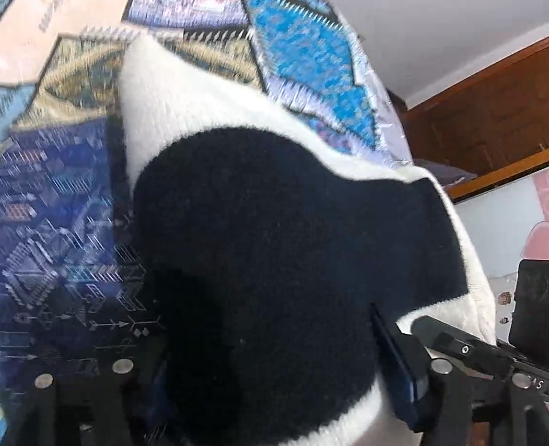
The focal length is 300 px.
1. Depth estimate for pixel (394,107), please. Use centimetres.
209.5
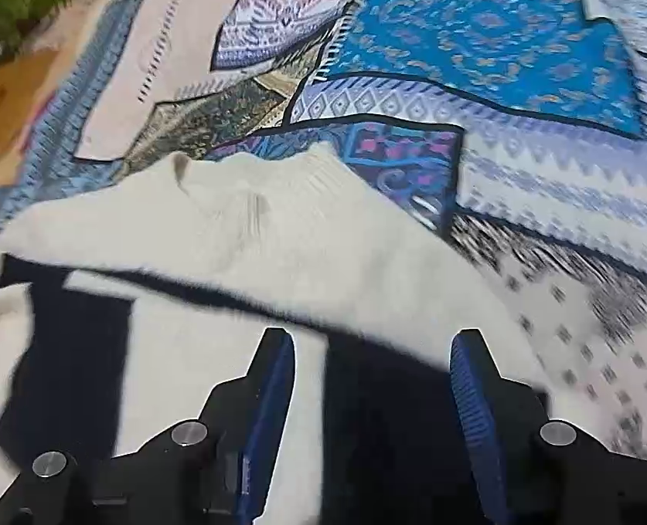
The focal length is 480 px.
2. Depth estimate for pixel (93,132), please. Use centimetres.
52.1
